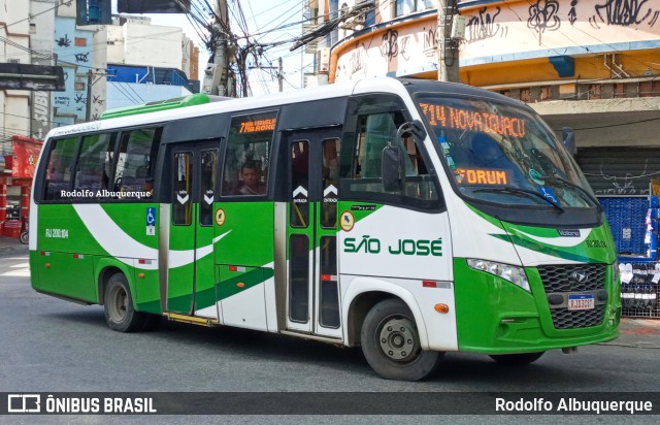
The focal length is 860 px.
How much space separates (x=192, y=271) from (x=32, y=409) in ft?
11.9

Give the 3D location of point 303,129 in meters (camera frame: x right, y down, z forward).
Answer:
(-0.29, -0.90, 9.30)

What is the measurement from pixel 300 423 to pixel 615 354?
539 centimetres

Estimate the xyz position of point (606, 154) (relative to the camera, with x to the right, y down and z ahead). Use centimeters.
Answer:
(588, -124, 1817)

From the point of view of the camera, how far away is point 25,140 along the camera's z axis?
3931cm

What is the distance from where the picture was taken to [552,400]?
7414 millimetres

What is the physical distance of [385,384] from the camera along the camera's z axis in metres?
8.12

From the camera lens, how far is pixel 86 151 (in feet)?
42.7

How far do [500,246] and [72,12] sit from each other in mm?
62670

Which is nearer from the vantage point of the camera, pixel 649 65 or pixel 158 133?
pixel 158 133

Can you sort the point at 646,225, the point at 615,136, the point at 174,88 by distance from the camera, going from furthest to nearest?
the point at 174,88 > the point at 615,136 > the point at 646,225

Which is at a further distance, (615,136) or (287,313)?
(615,136)

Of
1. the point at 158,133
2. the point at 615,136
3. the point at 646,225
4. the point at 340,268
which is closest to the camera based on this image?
the point at 340,268

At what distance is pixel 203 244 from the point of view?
1052 centimetres

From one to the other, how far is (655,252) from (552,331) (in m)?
7.05

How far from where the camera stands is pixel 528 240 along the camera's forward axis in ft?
24.8

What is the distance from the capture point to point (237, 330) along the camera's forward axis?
12328 millimetres

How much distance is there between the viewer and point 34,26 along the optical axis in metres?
53.4

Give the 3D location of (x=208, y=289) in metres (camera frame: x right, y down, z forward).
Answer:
(-1.47, 0.93, 10.41)

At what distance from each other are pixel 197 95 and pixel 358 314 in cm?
451

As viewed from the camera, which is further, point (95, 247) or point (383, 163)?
point (95, 247)

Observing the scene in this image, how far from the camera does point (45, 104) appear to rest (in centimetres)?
5144

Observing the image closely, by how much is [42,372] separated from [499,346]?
4.64 m
